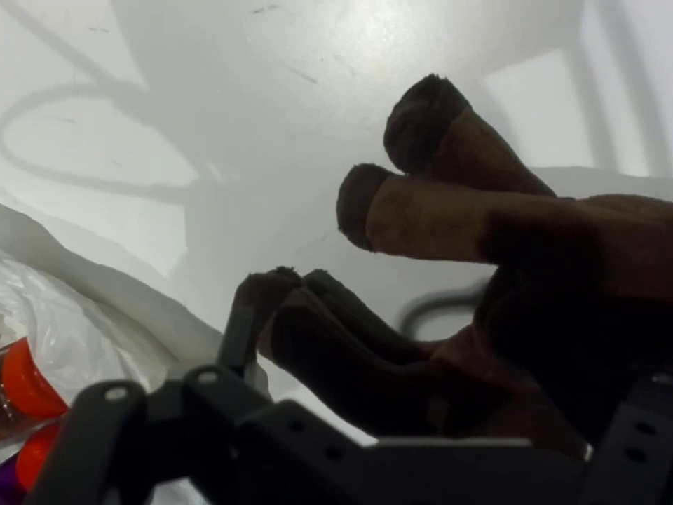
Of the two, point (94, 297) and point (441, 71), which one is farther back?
point (94, 297)
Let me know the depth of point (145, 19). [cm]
22.3cm
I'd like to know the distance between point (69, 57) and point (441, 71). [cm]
17.4cm
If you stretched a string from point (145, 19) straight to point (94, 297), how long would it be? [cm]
14.1cm
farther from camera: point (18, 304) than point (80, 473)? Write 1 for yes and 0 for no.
1
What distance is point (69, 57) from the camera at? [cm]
23.7cm
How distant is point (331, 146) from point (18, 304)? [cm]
17.1cm
